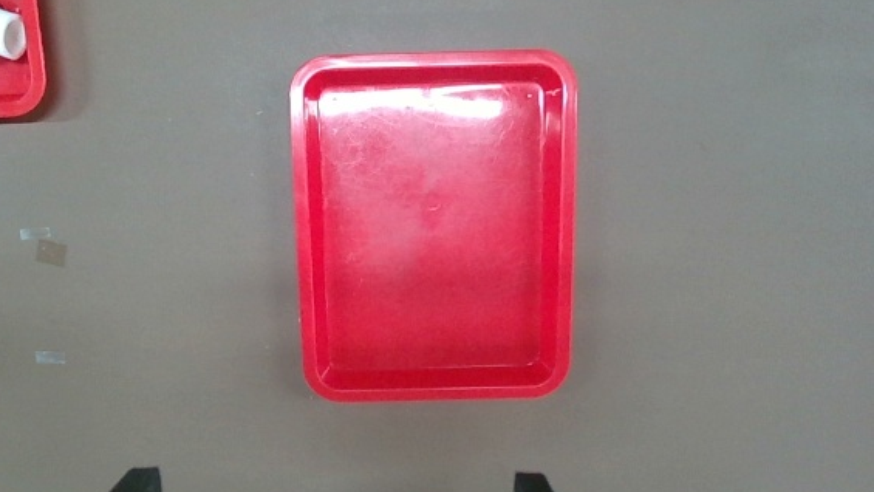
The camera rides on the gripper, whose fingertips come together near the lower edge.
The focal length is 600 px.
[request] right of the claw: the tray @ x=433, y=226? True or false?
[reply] True.
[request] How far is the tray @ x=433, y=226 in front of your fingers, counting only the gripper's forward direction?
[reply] Roughly 438 millimeters.
